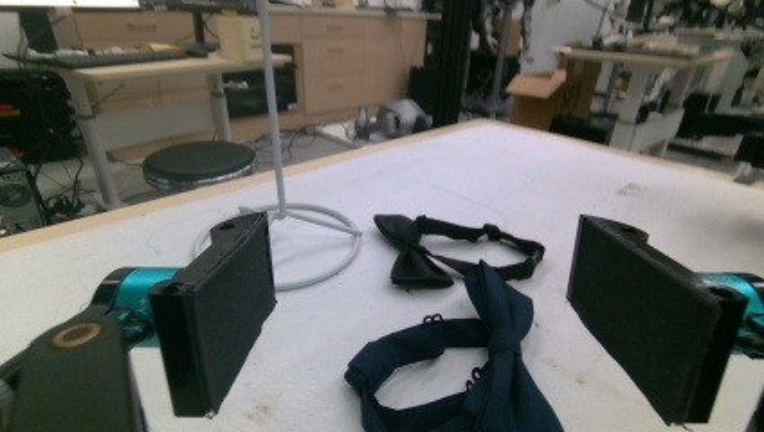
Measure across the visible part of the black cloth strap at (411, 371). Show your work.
Actual size ≈ 9.2 cm
Endpoints: (352, 385), (520, 346)
Size in the image = √((520 - 352)² + (385 - 346)²) = 172 px
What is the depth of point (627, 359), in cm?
8.0
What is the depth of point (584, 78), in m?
2.236
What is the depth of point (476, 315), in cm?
26.3
